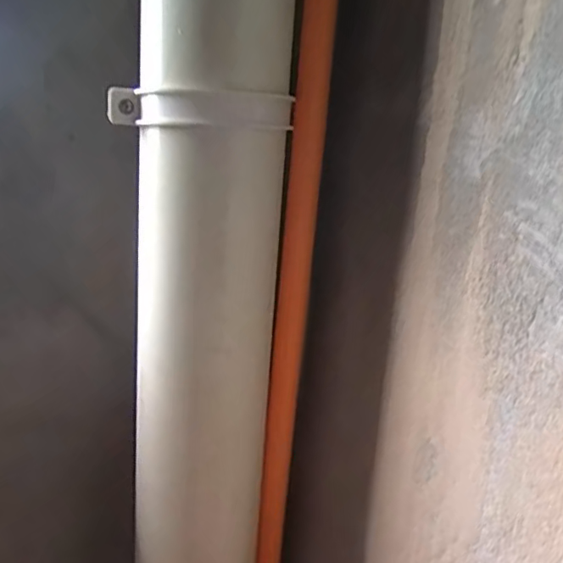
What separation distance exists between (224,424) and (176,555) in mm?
126

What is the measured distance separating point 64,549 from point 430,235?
510 millimetres

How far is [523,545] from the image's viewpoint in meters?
0.300

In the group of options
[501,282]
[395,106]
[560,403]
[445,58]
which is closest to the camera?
[560,403]

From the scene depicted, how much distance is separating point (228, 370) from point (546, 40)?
0.954 feet

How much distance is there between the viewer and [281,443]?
47.8 cm

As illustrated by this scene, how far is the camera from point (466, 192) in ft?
1.097

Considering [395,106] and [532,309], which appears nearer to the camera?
[532,309]

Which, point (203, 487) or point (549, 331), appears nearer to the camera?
point (549, 331)

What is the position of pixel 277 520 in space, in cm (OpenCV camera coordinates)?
(-0.4, 21.9, 49.8)

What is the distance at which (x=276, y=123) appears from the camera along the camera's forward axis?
0.413 m

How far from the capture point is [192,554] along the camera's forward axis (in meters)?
0.455

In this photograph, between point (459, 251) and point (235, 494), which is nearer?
point (459, 251)

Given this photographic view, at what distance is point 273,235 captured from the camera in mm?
443

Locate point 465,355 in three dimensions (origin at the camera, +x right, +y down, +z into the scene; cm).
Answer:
(11.4, 4.6, 33.7)

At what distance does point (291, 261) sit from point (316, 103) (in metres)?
0.126

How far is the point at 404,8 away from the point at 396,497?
13.97 inches

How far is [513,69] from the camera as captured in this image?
0.298 m

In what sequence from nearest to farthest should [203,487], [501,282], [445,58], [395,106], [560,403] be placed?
[560,403] → [501,282] → [445,58] → [395,106] → [203,487]

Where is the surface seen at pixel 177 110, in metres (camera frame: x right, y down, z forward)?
(-0.069, -0.113, 0.359)

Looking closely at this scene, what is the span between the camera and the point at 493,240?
12.40 inches

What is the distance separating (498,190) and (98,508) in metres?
0.519

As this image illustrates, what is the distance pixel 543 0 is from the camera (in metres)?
0.280
